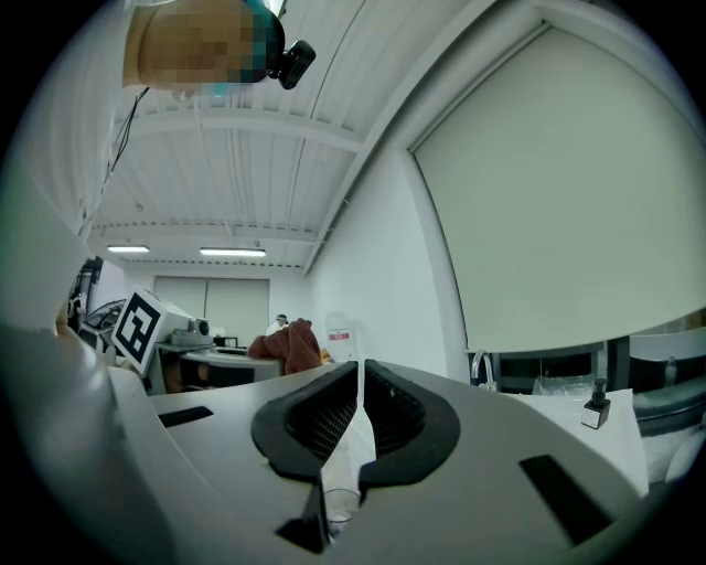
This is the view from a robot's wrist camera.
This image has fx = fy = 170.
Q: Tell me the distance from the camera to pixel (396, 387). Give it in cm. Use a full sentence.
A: Seen from the camera, pixel (396, 387) lies at a depth of 7.1 cm.
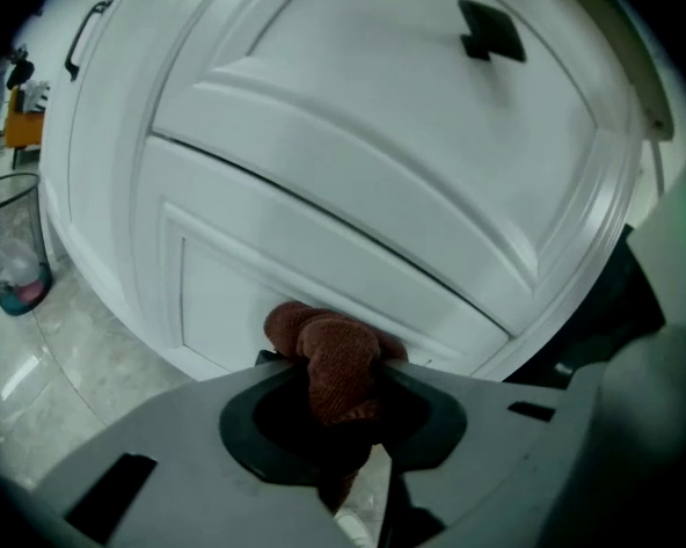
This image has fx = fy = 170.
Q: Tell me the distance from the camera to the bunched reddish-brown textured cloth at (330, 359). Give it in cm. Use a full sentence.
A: Seen from the camera, the bunched reddish-brown textured cloth at (330, 359) lies at a depth of 8.1 cm.
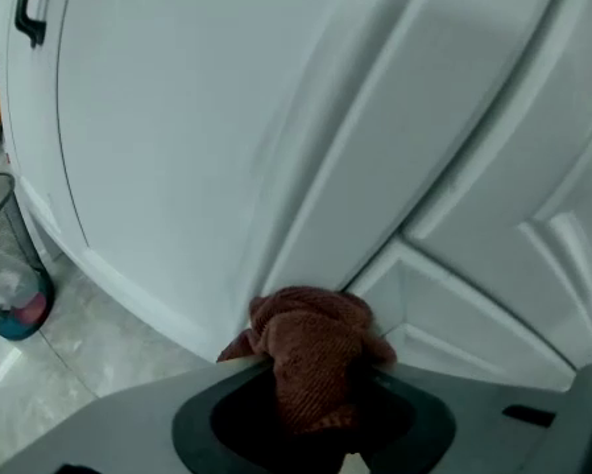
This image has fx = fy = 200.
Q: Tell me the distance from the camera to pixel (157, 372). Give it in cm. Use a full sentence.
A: Seen from the camera, pixel (157, 372) lies at a depth of 28.8 cm.
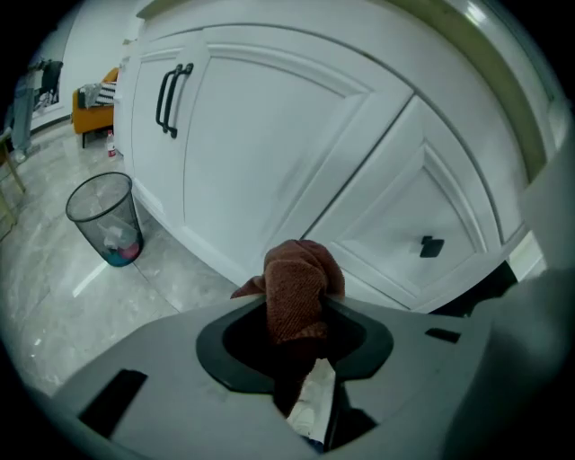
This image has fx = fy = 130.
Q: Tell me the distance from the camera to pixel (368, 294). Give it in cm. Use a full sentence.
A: Seen from the camera, pixel (368, 294) lies at a depth of 21.2 cm.
